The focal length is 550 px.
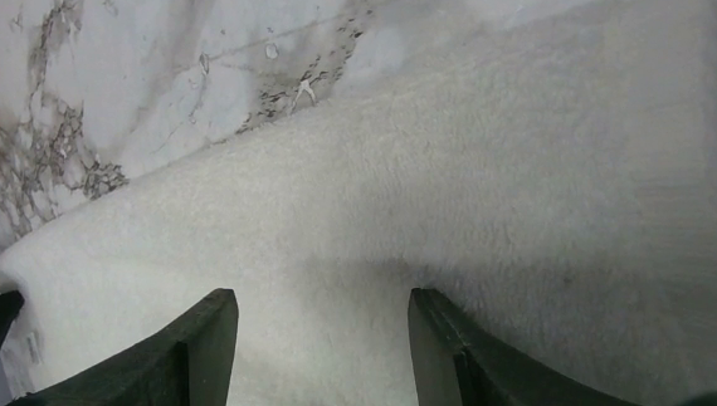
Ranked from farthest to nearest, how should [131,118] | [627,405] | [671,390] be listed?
[131,118] > [671,390] > [627,405]

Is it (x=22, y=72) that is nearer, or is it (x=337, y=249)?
(x=337, y=249)

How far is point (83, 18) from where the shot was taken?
273mm

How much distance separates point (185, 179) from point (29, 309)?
0.357m

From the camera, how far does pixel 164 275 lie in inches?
10.01

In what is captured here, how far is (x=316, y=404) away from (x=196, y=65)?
13.4cm

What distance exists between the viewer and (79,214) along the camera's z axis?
0.318 meters

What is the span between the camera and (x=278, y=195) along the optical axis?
0.178 metres

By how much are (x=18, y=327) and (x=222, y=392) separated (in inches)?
20.81

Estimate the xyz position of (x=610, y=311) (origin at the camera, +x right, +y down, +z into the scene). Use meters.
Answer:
(0.050, 0.022, 0.108)

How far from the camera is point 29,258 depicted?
0.416m

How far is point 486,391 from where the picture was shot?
0.265 feet

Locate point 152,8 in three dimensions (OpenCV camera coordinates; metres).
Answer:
(-0.084, -0.079, 0.224)

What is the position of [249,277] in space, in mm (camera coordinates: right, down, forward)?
(-40, 28, 200)

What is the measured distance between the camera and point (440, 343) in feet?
0.356

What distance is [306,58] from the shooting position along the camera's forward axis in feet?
0.547

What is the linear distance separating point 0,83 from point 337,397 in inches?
14.78

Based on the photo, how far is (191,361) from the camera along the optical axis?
0.334 ft

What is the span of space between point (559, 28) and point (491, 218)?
4.2cm

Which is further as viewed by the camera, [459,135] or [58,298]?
[58,298]

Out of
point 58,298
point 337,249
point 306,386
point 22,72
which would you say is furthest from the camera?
point 58,298

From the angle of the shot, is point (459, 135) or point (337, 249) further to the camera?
point (337, 249)

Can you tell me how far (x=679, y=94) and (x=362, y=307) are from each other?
0.103 metres
